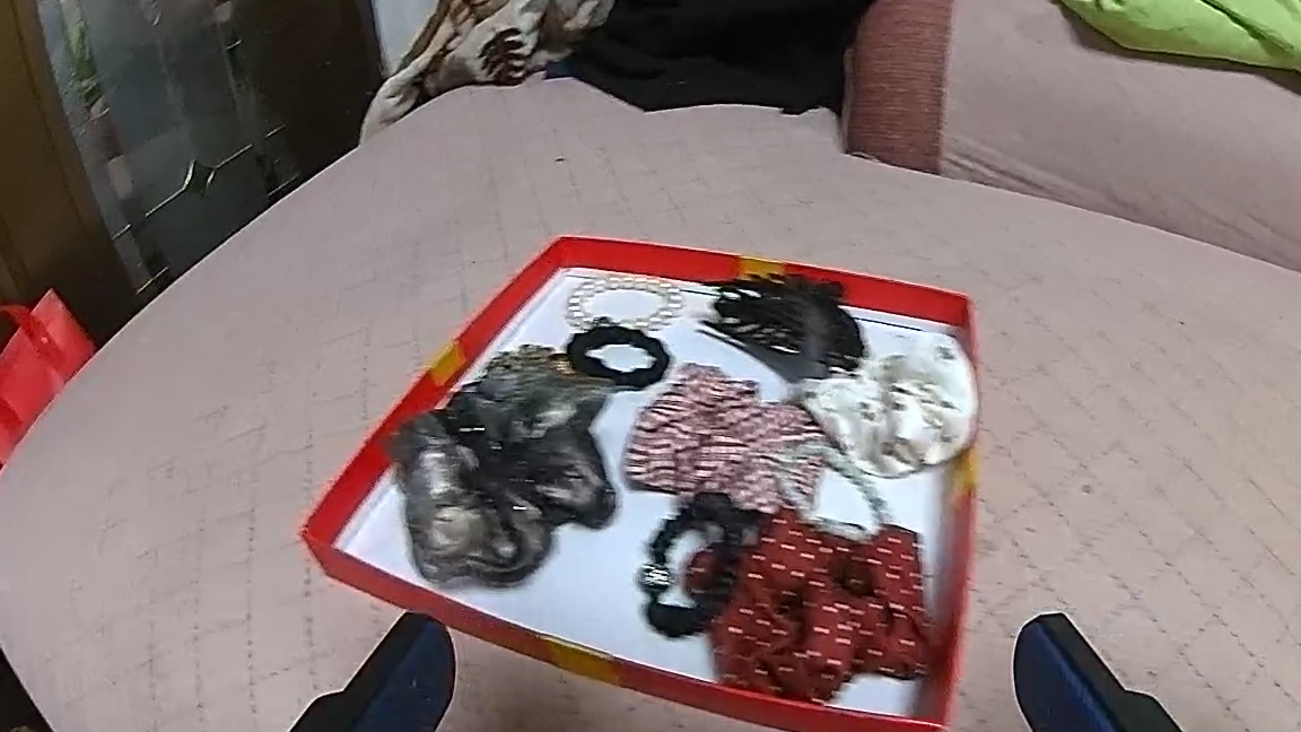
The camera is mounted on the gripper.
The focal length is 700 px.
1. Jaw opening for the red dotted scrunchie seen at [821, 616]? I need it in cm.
Close to 7 cm.
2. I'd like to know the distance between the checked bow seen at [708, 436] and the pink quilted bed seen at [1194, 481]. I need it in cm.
My estimate is 27 cm.
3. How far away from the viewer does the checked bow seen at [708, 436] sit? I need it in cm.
Maybe 29 cm.
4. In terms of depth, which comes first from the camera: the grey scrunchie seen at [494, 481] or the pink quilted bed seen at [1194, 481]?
That would be the grey scrunchie.
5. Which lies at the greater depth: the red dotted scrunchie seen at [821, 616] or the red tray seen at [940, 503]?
It's the red tray.
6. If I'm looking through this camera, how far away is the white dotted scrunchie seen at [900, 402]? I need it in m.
I'd estimate 0.29 m.
